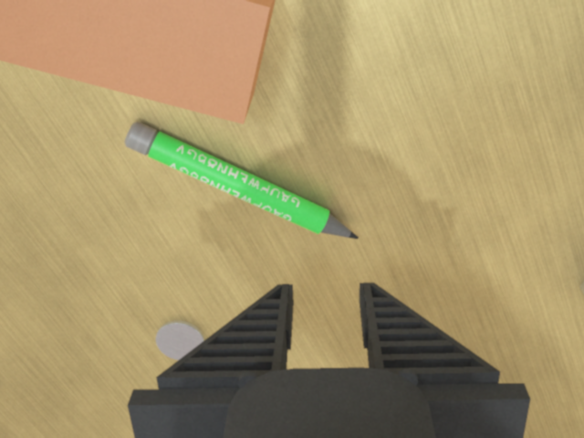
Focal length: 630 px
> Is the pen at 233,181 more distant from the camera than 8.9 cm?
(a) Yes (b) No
(a)
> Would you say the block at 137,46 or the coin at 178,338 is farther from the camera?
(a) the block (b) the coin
(b)
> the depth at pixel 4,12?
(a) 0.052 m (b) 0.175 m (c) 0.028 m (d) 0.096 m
(b)
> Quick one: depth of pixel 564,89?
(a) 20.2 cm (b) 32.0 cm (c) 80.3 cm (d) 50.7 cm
(a)
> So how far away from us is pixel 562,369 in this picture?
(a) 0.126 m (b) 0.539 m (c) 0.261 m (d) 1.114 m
(c)
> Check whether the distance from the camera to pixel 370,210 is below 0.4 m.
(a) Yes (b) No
(a)
